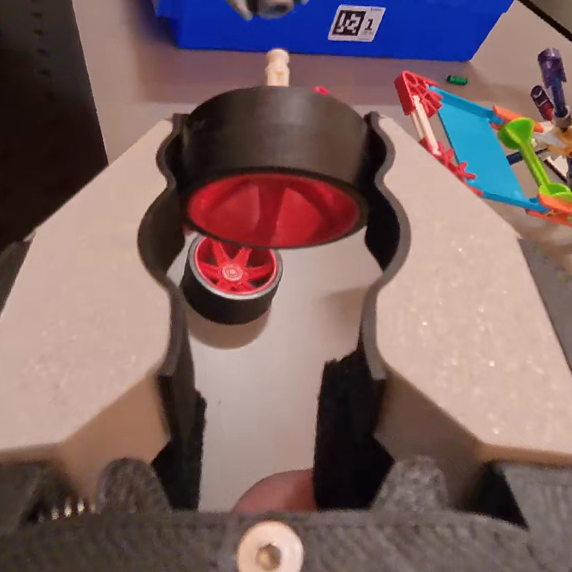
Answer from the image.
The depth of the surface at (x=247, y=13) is 0.132 metres.
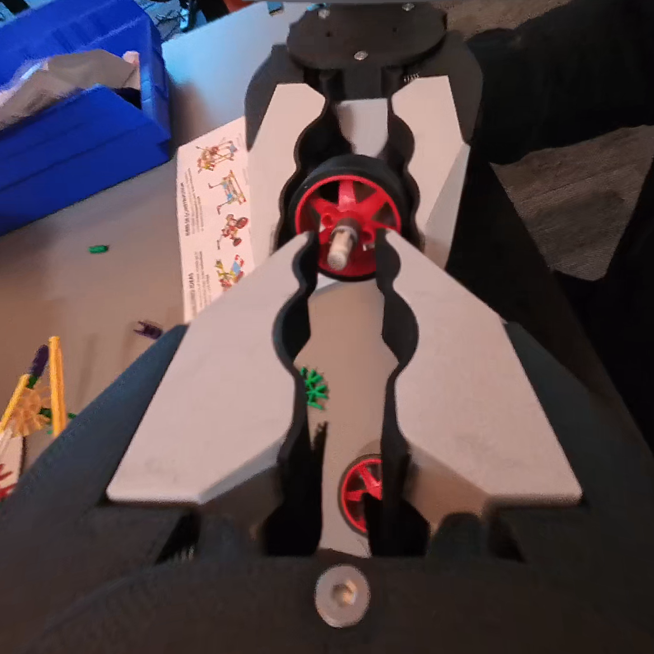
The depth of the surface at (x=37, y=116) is 0.376 metres.
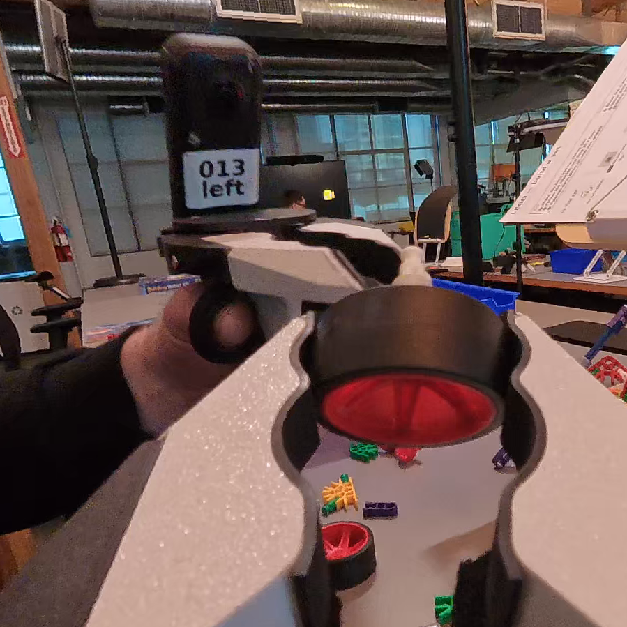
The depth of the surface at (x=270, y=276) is 0.211 metres.
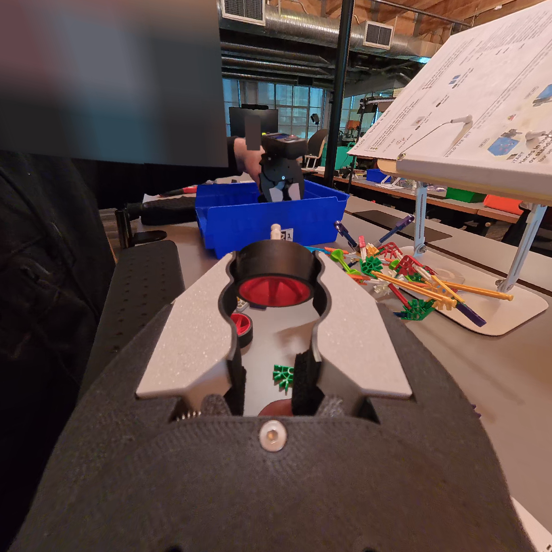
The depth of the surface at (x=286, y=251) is 0.109 metres.
